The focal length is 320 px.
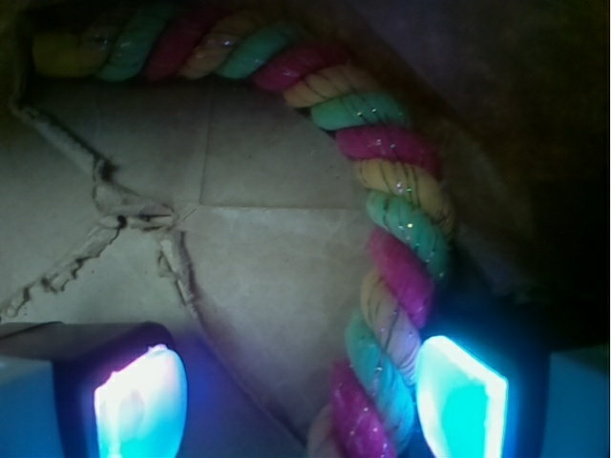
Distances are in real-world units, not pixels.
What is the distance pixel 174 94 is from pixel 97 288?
6.0 centimetres

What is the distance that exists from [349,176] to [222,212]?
0.116 feet

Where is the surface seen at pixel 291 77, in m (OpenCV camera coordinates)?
(0.000, -0.041, 0.082)

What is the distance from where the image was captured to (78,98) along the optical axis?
0.306ft

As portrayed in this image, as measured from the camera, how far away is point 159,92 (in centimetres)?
9.4

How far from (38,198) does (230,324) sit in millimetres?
67

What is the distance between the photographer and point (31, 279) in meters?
0.08

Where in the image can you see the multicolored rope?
(395, 239)

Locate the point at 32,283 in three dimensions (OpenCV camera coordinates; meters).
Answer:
(-0.069, 0.013, 0.079)

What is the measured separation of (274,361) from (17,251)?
0.08m

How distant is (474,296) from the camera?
0.08m

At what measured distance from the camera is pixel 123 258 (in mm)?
80

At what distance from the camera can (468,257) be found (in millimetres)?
81

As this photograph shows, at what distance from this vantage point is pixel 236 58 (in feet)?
0.27

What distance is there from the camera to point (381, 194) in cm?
7.8

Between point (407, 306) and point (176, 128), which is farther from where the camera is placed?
point (176, 128)
